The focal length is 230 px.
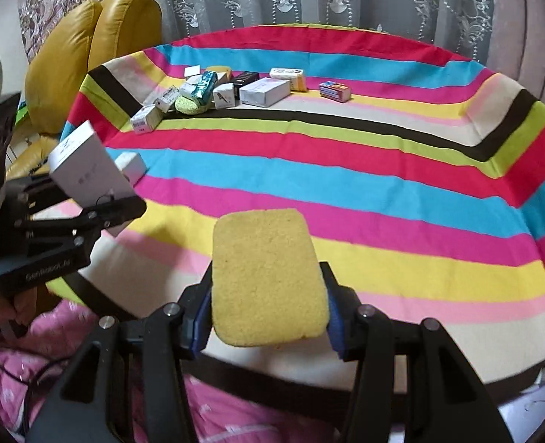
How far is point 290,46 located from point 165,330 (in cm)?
57.9

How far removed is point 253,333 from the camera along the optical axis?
81 millimetres

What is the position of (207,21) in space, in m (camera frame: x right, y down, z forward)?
(-0.225, -0.683, 0.542)

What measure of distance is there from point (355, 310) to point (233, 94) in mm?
436

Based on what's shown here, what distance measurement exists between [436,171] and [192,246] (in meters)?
0.32

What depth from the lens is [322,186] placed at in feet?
0.82

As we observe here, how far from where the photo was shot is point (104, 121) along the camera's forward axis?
376mm

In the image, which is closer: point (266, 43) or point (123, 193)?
point (123, 193)

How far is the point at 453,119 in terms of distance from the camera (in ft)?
1.09

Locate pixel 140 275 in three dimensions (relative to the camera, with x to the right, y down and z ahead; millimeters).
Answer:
(-130, 55, 196)

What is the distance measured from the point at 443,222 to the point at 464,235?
0.106 feet

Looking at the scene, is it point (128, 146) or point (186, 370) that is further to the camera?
point (128, 146)

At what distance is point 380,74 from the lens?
15.54 inches

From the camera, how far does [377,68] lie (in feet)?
1.28

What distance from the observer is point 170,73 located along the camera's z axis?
0.49 m

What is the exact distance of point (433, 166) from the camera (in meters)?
0.26

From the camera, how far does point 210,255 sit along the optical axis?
8.14 inches

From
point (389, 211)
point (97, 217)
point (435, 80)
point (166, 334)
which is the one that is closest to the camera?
point (166, 334)

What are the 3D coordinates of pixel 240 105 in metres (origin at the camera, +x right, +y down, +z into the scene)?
(-0.063, -0.231, 0.416)

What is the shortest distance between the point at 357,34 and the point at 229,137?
39.2 centimetres

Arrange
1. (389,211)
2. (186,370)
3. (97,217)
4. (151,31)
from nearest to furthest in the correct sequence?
1. (97,217)
2. (186,370)
3. (389,211)
4. (151,31)

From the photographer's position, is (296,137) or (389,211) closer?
(389,211)
